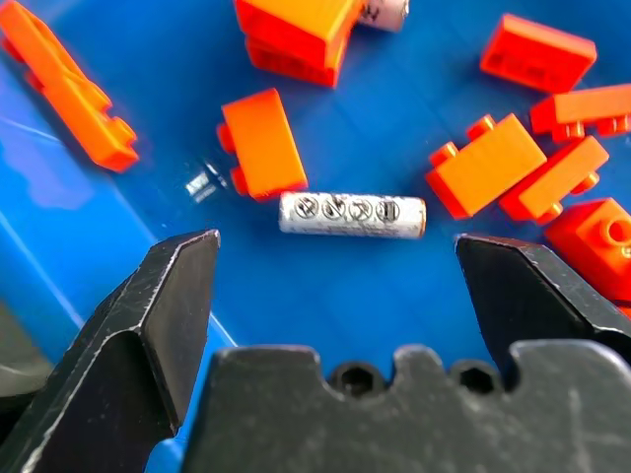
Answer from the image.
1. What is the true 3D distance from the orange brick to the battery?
about 4.3 centimetres
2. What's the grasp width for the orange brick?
about 2.2 centimetres
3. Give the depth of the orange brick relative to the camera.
about 14.7 centimetres
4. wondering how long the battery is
about 5.5 centimetres
